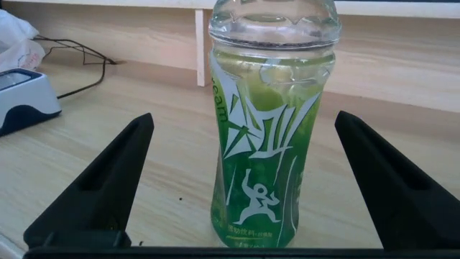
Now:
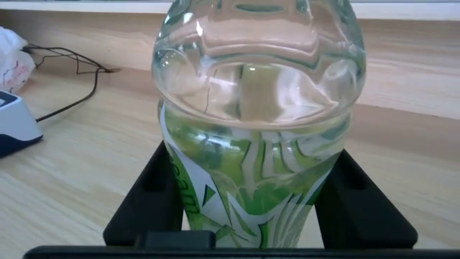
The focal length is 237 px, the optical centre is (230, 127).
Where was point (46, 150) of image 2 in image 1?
[65, 122]
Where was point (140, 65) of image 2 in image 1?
[144, 59]
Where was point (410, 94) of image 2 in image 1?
[388, 85]
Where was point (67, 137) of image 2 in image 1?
[83, 113]
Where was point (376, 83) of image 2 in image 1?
[360, 75]
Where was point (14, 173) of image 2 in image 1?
[39, 139]
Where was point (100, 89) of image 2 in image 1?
[107, 77]
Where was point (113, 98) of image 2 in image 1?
[121, 84]
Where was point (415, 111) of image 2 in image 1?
[392, 100]
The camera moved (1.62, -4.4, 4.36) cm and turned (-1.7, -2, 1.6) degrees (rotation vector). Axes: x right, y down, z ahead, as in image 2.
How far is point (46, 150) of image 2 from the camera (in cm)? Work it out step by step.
In image 1: (65, 122)
Lens distortion: small
Corrected for the turn = (65, 122) rotated by (1.7, 2, -1.6) degrees = (77, 120)
Shift in x = 77 - 46 = 31 px
Pixels from centre = 77 - 230 = -153 px
Depth = (focal length * move right - pixels from centre * move ahead) / shift = (237 * 1.62 - (-153) * 4.36) / 31 = (383.94 - (-667.08)) / 31 = 1051.02 / 31 = 33.9 cm
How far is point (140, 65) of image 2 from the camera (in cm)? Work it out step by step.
In image 1: (144, 59)
Lens distortion: small
Corrected for the turn = (144, 59) rotated by (1.7, 2, -1.6) degrees = (151, 55)
Shift in x = 151 - 140 = 11 px
Pixels from centre = 151 - 230 = -79 px
Depth = (focal length * move right - pixels from centre * move ahead) / shift = (237 * 1.62 - (-79) * 4.36) / 11 = (383.94 - (-344.44)) / 11 = 728.38 / 11 = 66.2 cm
